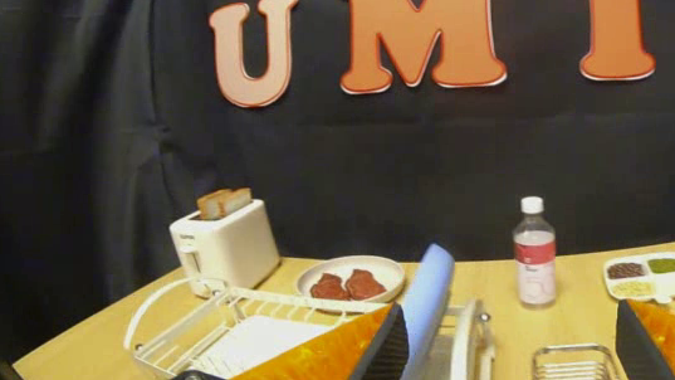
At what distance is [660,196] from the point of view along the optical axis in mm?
617

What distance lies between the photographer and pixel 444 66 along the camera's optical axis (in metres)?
0.75

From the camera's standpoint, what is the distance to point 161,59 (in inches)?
40.79

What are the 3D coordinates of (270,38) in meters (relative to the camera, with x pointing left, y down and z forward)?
(0.183, -0.390, 0.917)

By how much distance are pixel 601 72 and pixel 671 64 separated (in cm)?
14.9

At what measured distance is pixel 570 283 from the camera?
0.57 m

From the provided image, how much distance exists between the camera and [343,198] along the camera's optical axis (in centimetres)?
93.0

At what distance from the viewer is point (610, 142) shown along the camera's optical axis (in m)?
0.64

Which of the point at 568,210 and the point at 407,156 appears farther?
the point at 407,156

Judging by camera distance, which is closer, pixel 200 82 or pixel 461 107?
pixel 461 107

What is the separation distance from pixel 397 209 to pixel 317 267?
23.1cm

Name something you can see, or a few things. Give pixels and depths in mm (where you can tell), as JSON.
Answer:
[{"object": "dish rack", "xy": [283, 332], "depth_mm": 586}, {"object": "plate", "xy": [425, 310]}]

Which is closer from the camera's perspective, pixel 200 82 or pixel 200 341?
pixel 200 341

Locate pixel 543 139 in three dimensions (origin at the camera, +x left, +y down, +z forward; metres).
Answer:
(-0.384, -0.108, 0.698)

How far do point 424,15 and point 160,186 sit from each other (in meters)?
0.85

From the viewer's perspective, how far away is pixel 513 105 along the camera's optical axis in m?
0.71

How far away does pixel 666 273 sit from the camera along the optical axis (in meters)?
0.45

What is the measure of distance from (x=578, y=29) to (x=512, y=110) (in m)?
0.23
